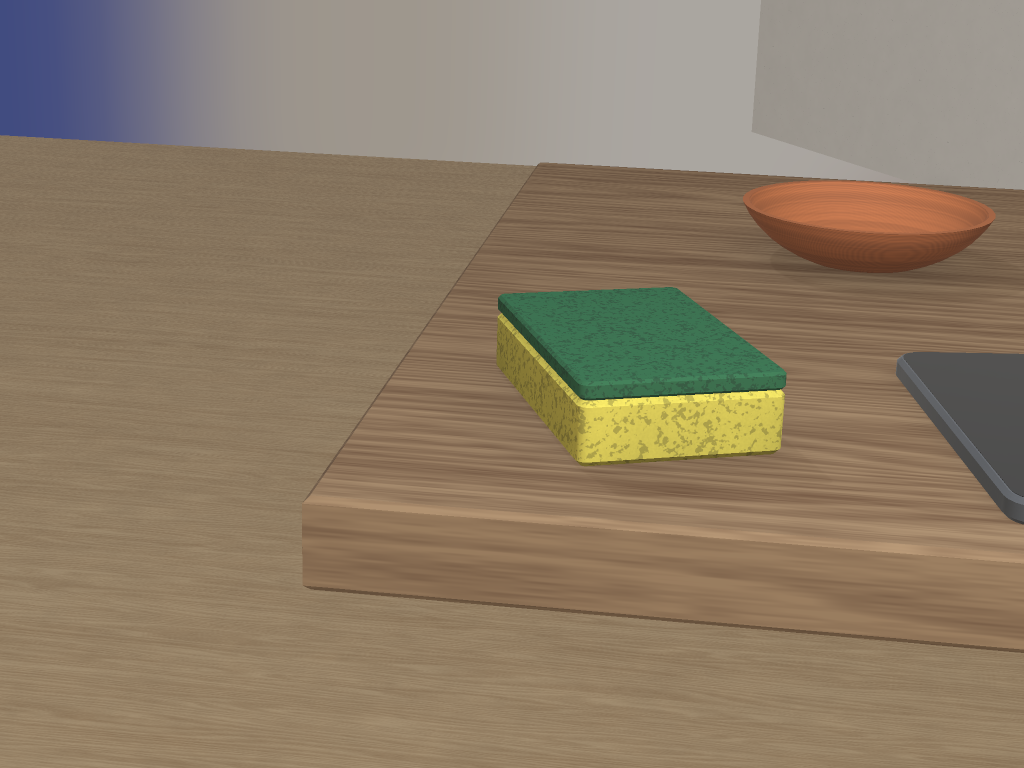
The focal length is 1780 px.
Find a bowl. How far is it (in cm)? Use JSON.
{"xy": [870, 216], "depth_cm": 85.1}
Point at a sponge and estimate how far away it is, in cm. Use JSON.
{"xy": [639, 376], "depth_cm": 54.6}
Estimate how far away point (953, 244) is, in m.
0.770
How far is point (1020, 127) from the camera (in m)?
4.777
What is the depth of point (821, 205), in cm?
85.3
